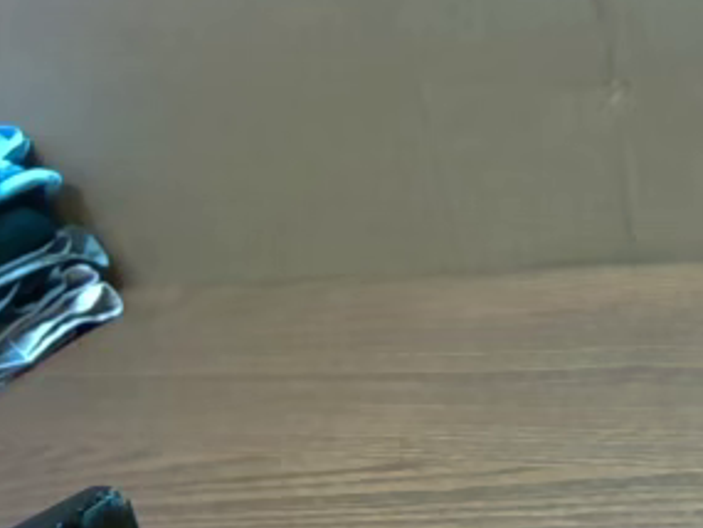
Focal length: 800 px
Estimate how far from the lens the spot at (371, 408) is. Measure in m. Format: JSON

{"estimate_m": 0.527}

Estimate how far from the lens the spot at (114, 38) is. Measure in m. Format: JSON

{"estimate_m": 0.726}

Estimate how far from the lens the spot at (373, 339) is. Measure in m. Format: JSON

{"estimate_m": 0.617}

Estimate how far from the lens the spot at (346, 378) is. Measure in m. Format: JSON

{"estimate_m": 0.571}

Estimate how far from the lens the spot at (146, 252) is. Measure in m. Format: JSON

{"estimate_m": 0.829}

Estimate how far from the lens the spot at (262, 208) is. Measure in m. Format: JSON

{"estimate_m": 0.745}

